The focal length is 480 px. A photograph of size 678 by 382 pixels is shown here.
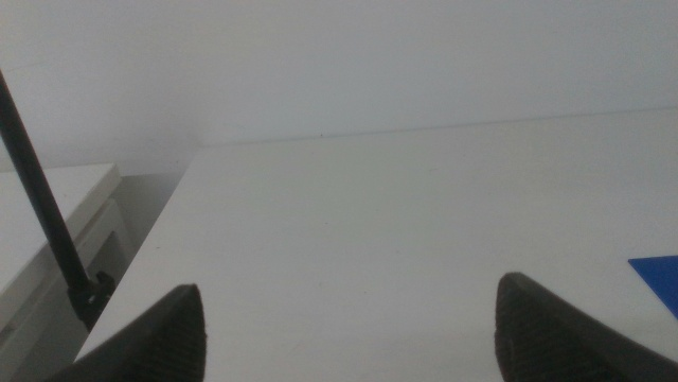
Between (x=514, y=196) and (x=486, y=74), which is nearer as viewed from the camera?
(x=514, y=196)

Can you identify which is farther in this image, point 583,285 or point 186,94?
point 186,94

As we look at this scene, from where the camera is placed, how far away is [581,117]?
629mm

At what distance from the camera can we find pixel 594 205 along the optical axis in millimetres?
444

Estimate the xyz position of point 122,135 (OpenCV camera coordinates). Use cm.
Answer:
(-28.7, -7.4, 64.1)

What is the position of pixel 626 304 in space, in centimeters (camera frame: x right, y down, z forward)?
(19.6, 7.7, 32.8)

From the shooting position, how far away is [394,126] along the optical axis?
0.63 m

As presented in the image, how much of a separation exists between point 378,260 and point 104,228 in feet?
1.21

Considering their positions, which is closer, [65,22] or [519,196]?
[519,196]

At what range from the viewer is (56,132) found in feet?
2.10

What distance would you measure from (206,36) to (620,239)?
48.6cm

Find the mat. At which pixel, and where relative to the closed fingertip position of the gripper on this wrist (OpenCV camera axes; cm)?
[662, 279], offset (22.8, 3.2, 22.5)

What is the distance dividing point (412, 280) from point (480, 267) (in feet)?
0.18

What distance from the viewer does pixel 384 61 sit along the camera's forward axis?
0.59m

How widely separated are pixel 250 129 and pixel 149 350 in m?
0.56

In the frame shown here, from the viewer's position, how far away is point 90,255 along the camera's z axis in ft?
1.79

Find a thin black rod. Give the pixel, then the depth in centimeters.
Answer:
[49,227], 42.5 centimeters

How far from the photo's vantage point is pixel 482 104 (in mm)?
614

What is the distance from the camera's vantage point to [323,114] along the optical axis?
0.62 metres
